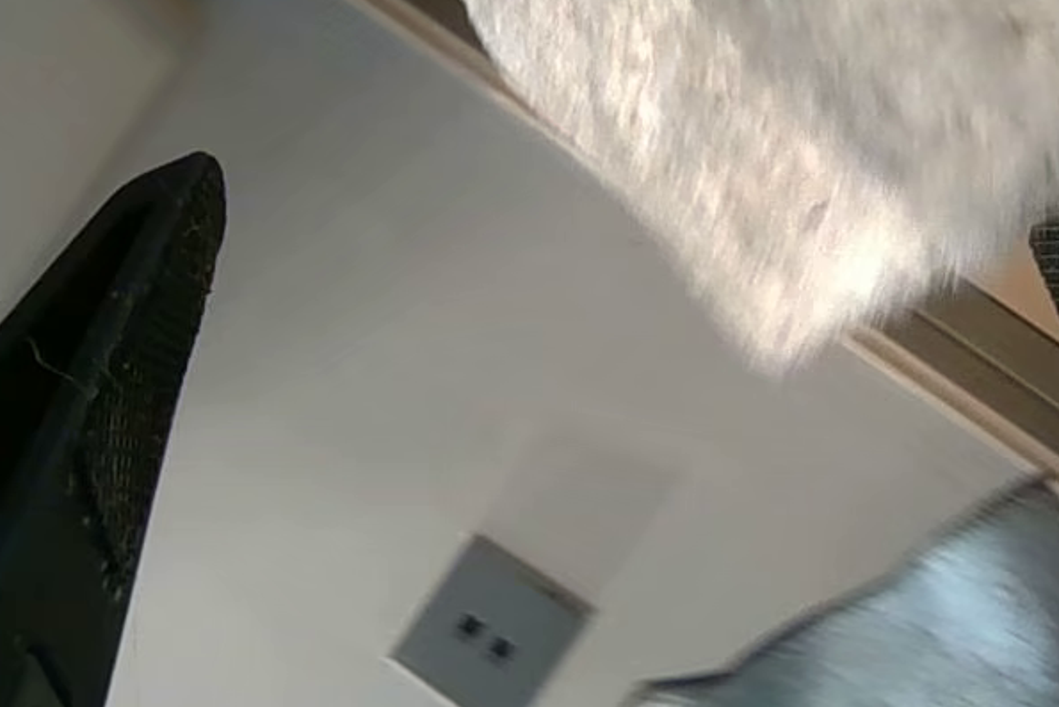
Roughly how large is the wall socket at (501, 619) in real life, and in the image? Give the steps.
True size ≈ 9.3 cm
Endpoints: (448, 698), (535, 570)
Size in the image = √((535 - 448)² + (698 - 570)²) = 155 px
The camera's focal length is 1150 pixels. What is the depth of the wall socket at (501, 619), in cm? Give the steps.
Depth = focal length × true size / size in the image = 1150 × 9.3 / 155 = 69.0 cm
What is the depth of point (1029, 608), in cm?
37.6
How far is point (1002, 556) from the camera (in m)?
0.383
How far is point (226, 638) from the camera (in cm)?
69.9
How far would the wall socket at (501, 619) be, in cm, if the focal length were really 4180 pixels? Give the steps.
Depth = focal length × true size / size in the image = 4180 × 9.3 / 155 = 250.8 cm
